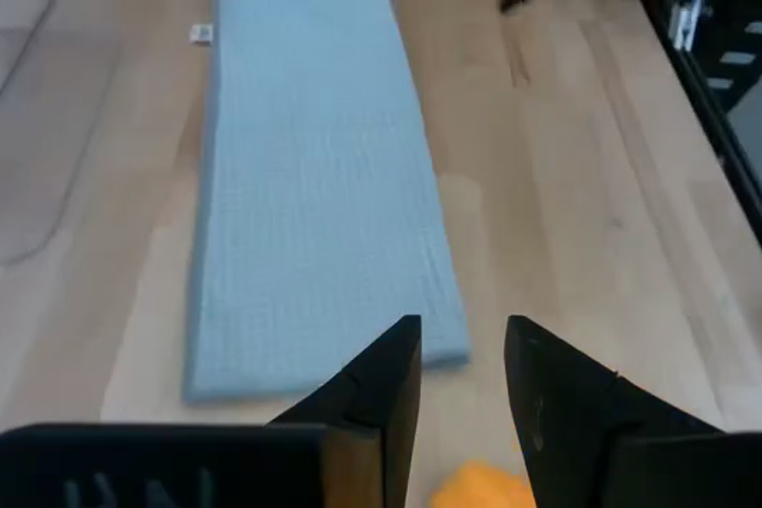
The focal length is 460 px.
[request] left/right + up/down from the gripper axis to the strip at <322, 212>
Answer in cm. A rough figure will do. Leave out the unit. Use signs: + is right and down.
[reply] -9, 3
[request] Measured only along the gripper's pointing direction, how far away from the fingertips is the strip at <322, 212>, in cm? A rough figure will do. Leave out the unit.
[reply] 23
